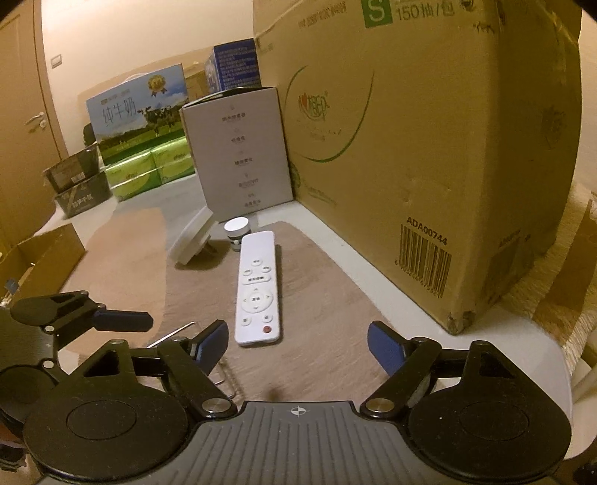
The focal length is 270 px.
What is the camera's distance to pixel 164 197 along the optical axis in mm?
551

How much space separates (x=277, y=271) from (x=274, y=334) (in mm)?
91

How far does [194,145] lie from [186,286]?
18.7cm

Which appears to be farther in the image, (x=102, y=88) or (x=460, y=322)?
(x=102, y=88)

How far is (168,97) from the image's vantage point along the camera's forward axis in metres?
0.566

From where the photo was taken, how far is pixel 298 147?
34.7cm

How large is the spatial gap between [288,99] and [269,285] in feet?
0.761

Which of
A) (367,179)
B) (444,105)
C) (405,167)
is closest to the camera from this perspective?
(444,105)

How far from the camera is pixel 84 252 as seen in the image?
0.412 meters

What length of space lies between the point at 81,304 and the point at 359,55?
11.68 inches

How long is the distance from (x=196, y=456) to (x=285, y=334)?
0.192 m

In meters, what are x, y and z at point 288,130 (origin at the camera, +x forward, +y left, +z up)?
(0.352, 0.013, 0.174)

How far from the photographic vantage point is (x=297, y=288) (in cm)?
27.4

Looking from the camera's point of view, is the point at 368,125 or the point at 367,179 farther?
the point at 367,179

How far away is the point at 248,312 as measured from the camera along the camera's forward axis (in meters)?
0.242

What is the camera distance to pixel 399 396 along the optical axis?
6.1 centimetres

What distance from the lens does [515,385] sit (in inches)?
2.07

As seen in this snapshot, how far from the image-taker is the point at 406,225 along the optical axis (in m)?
0.207

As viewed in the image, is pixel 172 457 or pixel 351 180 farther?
pixel 351 180

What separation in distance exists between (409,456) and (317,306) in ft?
0.691

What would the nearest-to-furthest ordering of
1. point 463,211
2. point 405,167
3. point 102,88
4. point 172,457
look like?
point 172,457 → point 463,211 → point 405,167 → point 102,88

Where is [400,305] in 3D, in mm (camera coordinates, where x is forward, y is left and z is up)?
(235, -91, -43)

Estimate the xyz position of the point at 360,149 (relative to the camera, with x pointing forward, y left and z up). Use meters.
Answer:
(0.223, -0.054, 0.093)
